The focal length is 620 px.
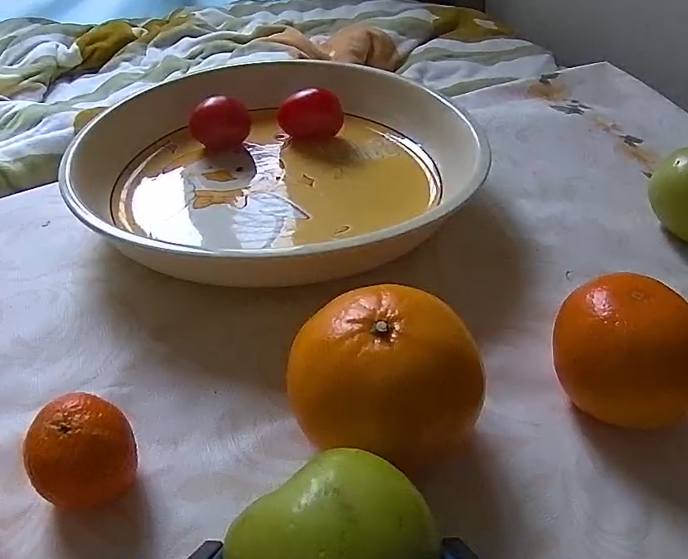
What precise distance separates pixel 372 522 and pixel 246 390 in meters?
0.099

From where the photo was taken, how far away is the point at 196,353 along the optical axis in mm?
219

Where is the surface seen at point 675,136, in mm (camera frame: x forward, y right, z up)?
(388, 232, 112)

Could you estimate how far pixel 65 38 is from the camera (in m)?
1.021

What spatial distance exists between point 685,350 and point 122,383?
19.3cm

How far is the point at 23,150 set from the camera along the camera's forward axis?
0.653m

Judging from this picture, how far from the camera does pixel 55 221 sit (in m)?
0.288

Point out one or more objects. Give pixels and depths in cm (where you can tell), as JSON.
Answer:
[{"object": "green apple", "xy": [332, 552], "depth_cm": 11.3}, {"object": "flowered cloth", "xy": [166, 350], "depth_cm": 22.0}, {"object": "plate", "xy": [457, 184]}]

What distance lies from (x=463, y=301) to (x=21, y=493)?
0.585 ft

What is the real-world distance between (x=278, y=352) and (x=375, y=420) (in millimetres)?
70

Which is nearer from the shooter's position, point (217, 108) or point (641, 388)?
point (641, 388)

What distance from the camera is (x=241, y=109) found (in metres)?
0.317

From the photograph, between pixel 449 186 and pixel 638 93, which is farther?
pixel 638 93

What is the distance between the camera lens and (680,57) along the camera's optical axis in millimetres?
886

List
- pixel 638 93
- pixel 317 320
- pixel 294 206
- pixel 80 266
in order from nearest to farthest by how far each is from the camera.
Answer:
pixel 317 320
pixel 80 266
pixel 294 206
pixel 638 93

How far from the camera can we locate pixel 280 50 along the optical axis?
2.750ft

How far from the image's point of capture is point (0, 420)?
0.193 m

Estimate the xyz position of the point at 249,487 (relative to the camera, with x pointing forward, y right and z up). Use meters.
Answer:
(0.178, -0.029, -0.062)
